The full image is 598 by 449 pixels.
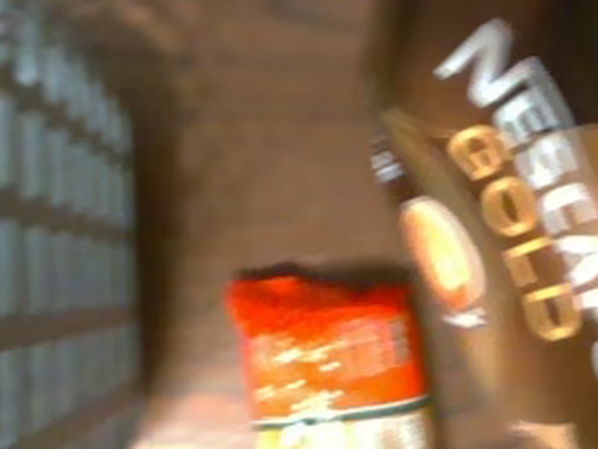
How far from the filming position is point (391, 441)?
0.33 meters

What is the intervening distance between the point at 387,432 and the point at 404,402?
16mm

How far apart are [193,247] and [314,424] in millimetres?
115

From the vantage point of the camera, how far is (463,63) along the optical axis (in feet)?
0.76

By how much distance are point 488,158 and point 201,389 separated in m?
0.20

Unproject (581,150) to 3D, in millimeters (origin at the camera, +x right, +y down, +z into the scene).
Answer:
(85, -22, 209)

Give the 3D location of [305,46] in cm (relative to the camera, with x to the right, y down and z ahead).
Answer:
(0.4, -9.6, 38.2)

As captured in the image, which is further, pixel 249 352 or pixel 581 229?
pixel 249 352

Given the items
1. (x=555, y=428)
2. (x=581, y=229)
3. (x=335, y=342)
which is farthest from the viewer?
(x=335, y=342)

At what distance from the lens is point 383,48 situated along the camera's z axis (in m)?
0.26

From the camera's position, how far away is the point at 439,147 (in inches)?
10.49

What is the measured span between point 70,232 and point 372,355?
15.2 centimetres

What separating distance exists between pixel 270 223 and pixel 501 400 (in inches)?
5.96

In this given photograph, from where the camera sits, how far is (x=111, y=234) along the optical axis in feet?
1.04

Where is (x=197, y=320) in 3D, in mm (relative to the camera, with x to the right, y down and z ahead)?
(-54, 52, 375)

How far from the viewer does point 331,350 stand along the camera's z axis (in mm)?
333

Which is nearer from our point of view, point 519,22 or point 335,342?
point 519,22

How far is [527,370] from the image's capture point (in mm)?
265

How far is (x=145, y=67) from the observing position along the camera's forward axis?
15.34 inches

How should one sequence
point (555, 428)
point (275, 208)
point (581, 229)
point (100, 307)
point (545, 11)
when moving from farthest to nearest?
point (275, 208)
point (100, 307)
point (555, 428)
point (581, 229)
point (545, 11)

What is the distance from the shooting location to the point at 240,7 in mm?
387

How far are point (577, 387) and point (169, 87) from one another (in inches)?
10.21

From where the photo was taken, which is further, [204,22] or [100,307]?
[204,22]
